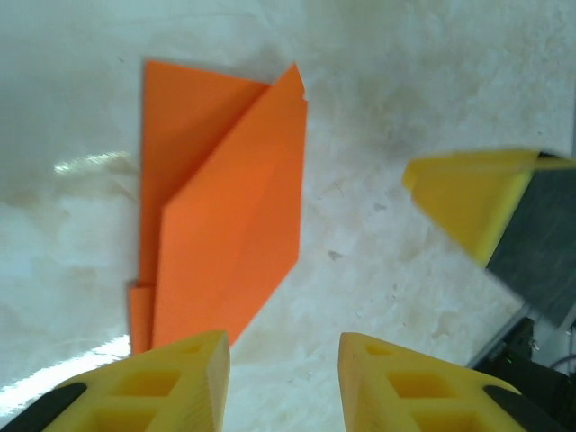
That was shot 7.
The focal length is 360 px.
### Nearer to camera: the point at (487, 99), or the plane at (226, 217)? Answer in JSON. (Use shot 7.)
{"estimate": "plane at (226, 217)"}

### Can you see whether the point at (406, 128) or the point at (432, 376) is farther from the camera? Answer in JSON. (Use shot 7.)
{"estimate": "point at (406, 128)"}

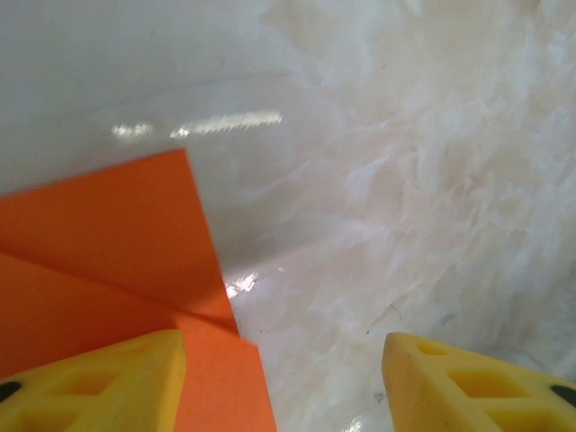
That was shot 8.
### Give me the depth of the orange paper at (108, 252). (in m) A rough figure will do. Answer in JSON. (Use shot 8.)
{"estimate_m": 0.08}

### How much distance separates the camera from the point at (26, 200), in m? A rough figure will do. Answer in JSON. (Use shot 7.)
{"estimate_m": 0.13}

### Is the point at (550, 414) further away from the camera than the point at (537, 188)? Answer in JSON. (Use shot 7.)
{"estimate": true}

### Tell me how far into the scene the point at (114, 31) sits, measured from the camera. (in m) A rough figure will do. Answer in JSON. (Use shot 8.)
{"estimate_m": 0.07}

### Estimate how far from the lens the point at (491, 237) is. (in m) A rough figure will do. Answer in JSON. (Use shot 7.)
{"estimate_m": 0.12}

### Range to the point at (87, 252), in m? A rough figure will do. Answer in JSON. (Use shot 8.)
{"estimate_m": 0.08}

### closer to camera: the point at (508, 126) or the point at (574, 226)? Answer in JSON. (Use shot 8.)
{"estimate": "point at (508, 126)"}

